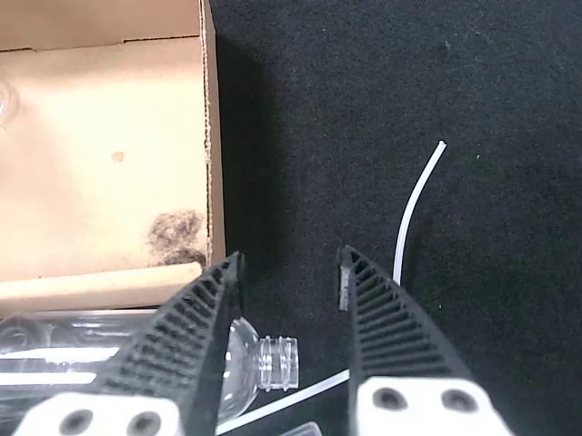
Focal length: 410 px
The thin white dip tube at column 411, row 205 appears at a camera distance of 19.7 cm.
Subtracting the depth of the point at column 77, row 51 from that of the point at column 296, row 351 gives -7.2 cm.
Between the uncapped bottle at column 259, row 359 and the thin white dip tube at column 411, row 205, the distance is 10.0 cm.
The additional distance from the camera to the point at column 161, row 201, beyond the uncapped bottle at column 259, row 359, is 4.7 cm.
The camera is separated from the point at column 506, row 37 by 22.6 cm.
